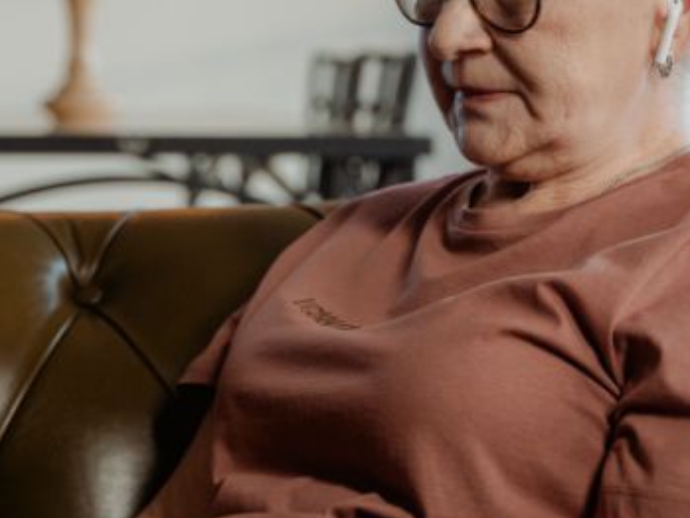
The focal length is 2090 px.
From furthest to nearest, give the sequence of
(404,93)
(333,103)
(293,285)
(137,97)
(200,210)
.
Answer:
(137,97), (333,103), (404,93), (200,210), (293,285)

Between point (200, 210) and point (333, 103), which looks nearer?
point (200, 210)

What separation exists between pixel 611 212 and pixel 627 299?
0.15 meters

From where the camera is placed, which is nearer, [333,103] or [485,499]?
[485,499]

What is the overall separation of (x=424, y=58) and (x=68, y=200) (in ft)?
18.2

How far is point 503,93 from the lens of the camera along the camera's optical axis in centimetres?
149

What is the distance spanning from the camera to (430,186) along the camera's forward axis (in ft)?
5.40

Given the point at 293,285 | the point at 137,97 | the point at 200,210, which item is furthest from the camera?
the point at 137,97

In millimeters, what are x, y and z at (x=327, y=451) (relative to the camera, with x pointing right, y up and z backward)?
(-12, -129, -1406)

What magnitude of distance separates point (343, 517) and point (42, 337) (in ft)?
1.49

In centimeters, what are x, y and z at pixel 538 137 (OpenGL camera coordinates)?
(14, 9, -148)

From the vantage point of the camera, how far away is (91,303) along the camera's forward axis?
1.77 m

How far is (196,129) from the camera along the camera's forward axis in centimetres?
439

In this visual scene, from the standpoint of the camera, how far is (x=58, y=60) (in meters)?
6.89

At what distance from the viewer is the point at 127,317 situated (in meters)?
1.76

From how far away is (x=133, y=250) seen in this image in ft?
5.92

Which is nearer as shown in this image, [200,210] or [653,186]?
[653,186]

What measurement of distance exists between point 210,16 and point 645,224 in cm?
561

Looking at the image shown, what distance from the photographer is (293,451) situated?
1440mm

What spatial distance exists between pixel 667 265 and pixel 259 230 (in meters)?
0.59

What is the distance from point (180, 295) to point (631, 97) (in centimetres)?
46

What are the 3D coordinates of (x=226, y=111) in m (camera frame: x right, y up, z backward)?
(-0.32, 0.39, -5.60)

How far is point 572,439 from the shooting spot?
4.22 ft
